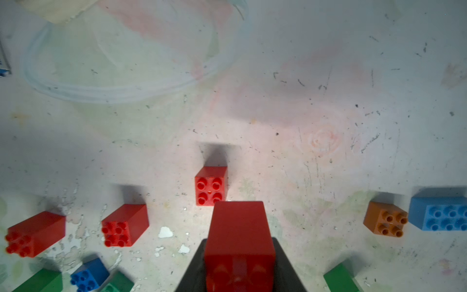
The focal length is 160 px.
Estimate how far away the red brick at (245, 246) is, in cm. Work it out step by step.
Actual span ≈ 3.0 cm
Edge pixels: (205, 246), (273, 246)
Apparent span = 273 - 205 = 68 px
Depth = focal length × actual span / apparent span = 160 × 3.0 / 68 = 7.1 cm
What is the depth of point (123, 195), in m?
0.23
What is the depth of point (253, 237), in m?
0.08
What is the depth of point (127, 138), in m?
0.21
